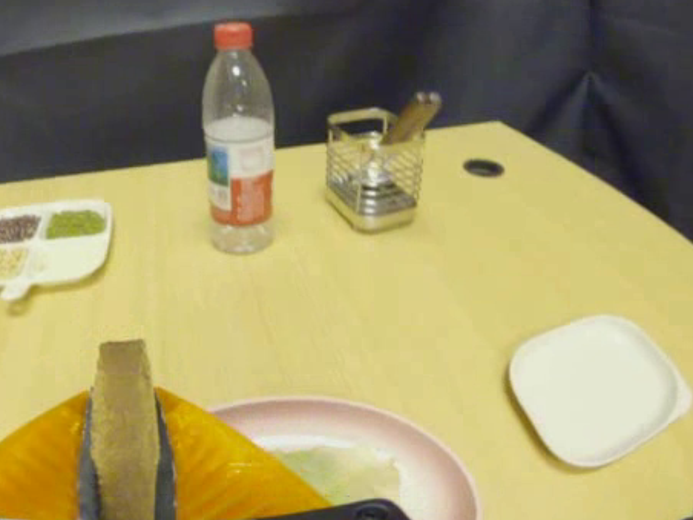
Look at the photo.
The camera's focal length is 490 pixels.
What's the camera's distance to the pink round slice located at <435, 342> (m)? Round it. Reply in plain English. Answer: I can't find the pink round slice in this picture.
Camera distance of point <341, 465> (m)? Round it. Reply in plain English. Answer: Close to 0.27 metres.
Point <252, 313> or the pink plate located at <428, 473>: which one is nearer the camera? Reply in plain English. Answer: Should be the pink plate located at <428, 473>.
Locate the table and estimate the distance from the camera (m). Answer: <221, 304>, 0.41 metres
